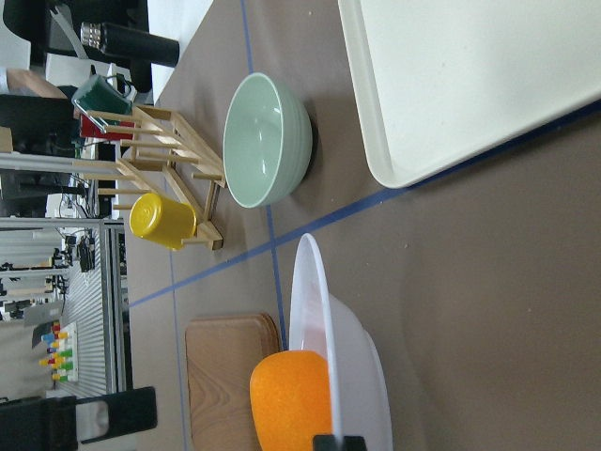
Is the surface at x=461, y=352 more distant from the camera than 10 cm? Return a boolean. True
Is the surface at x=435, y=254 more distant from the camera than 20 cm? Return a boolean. True
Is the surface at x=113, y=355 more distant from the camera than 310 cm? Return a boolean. False
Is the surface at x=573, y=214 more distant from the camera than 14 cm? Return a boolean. True
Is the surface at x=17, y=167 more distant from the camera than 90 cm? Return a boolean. True
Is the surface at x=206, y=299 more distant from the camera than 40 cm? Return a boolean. True
